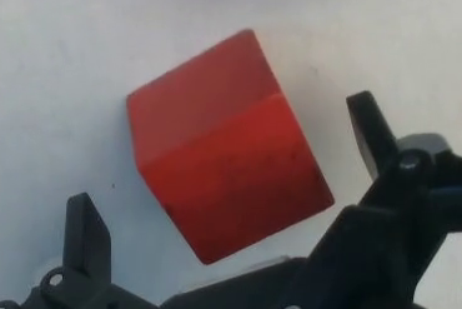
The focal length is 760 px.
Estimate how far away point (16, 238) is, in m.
0.310
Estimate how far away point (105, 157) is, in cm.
28.8
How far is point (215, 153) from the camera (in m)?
0.233
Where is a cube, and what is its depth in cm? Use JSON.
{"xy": [226, 145], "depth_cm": 23.2}
